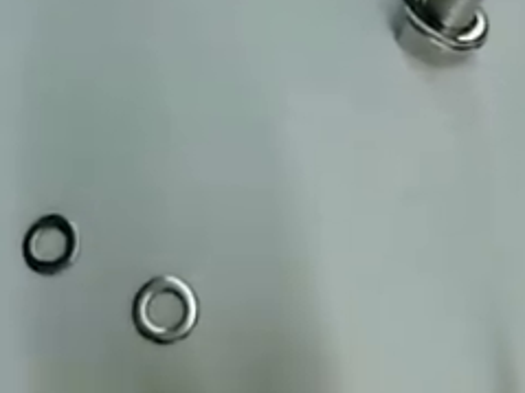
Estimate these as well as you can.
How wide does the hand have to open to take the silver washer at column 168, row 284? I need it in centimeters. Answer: 1.9 cm
